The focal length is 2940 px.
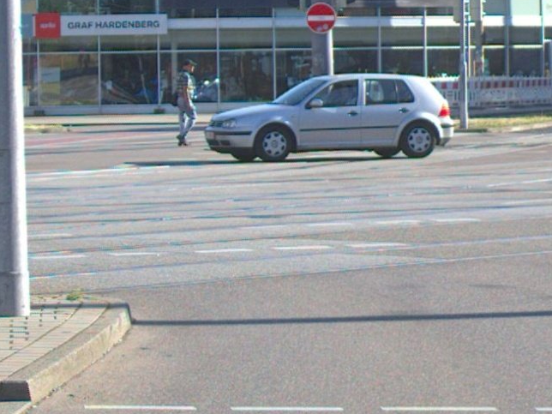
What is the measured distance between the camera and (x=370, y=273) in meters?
21.7

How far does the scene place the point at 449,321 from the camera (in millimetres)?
18113

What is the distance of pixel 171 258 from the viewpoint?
23.4 m

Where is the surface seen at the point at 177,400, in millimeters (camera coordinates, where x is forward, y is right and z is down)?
(13809, -466, 903)

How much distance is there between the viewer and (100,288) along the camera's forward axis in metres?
20.4

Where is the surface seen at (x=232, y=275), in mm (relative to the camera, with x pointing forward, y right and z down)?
(21370, -315, 497)

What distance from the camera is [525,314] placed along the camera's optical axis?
18759 millimetres

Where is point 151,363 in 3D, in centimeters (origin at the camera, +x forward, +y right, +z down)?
(1554, -66, 82)

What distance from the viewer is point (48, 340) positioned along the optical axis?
15.5 meters

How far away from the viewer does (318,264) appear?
2253cm

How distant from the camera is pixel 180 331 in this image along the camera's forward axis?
56.8 feet

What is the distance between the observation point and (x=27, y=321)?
1651 cm

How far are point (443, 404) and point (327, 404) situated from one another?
1.82 ft
